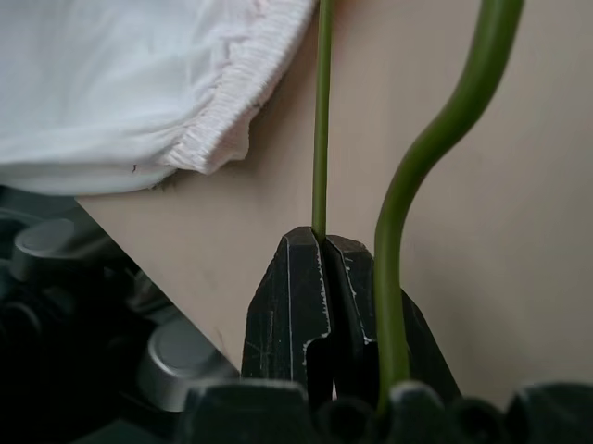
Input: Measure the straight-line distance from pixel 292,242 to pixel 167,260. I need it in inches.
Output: Approximately 5.4 inches.
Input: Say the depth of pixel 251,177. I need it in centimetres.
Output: Approximately 17.8 centimetres.
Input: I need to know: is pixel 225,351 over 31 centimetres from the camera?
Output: No.
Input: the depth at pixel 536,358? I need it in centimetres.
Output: Approximately 12.6 centimetres.
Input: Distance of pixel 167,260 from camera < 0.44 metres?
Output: Yes.
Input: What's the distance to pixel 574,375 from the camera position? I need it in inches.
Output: Approximately 4.8 inches.
